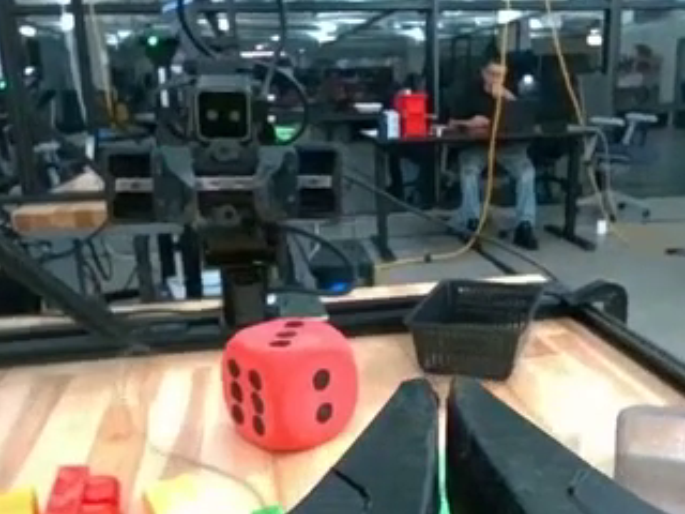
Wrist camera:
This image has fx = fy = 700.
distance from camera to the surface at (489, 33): 4.49 metres
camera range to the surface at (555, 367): 0.65 metres
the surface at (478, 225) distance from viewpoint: 4.10 metres
